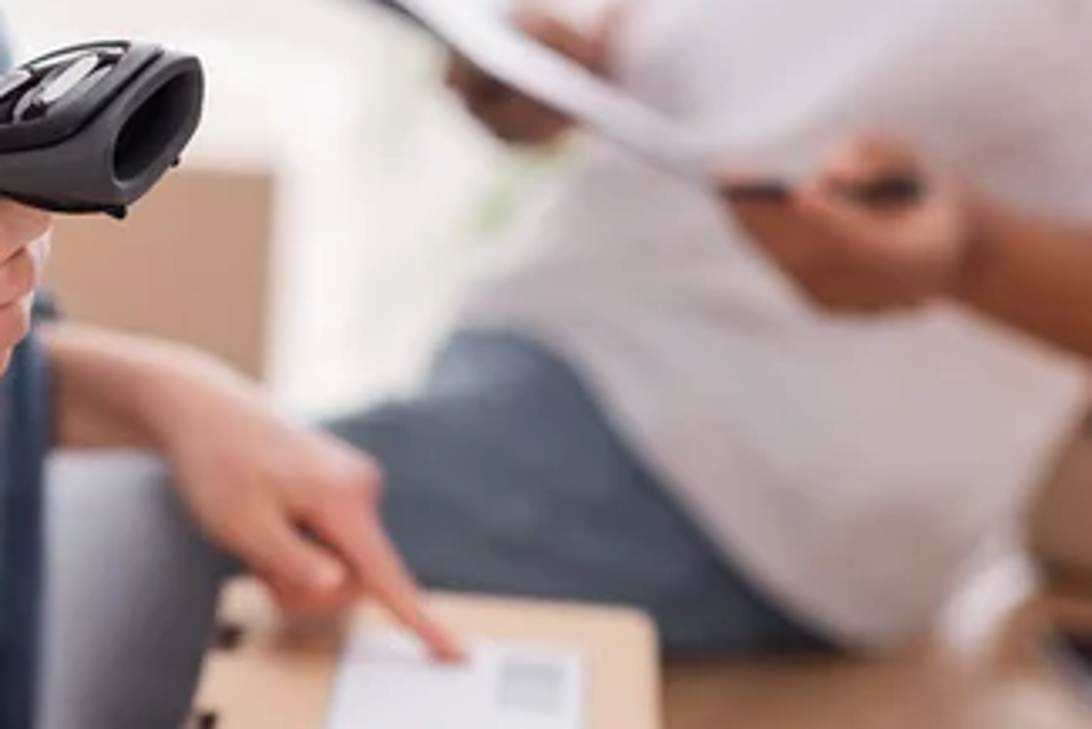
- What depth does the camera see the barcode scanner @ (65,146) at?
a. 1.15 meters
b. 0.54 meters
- a.
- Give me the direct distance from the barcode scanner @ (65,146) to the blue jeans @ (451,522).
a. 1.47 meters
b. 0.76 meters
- b.
